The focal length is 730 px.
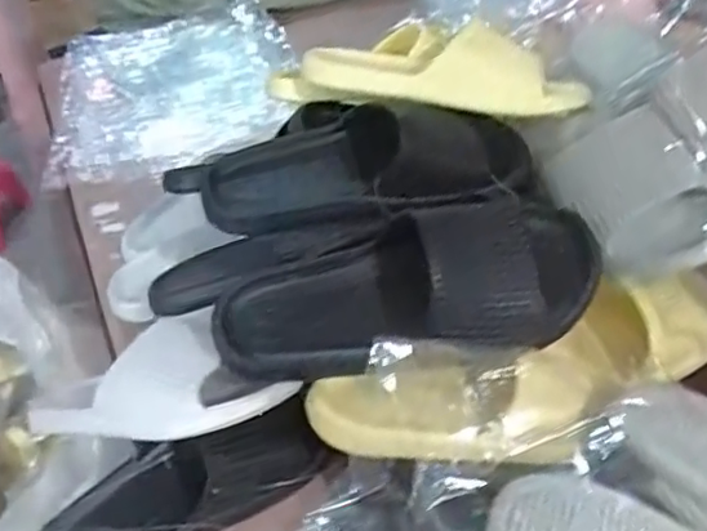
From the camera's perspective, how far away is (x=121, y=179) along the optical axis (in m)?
0.92

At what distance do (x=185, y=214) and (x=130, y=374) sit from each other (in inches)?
9.63

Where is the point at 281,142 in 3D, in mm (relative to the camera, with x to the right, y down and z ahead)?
(-63, -108, 641)

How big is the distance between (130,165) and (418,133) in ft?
1.53

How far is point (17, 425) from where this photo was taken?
1.08 metres

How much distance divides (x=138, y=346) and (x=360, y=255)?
0.20 m

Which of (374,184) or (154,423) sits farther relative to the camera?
(374,184)

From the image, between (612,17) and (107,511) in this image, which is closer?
(107,511)

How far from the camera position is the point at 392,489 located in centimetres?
50.6

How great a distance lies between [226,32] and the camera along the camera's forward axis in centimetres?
109.2

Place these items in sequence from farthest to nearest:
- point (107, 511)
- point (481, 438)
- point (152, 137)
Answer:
point (152, 137) > point (107, 511) > point (481, 438)

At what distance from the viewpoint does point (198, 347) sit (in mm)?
569

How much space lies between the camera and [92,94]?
105.4 centimetres

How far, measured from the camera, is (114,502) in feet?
1.90

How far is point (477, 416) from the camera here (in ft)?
1.65

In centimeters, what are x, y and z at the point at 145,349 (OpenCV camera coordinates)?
(-16.6, 6.7, 58.3)

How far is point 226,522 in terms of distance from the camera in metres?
0.56

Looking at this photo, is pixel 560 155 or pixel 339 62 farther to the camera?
pixel 339 62

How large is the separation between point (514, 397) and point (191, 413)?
228mm

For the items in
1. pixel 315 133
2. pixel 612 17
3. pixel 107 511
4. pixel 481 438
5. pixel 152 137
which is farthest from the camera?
pixel 152 137

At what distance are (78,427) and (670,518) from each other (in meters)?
0.44

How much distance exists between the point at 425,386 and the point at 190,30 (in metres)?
0.80

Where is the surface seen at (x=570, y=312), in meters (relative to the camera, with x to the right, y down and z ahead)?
(0.153, 0.033, 0.517)
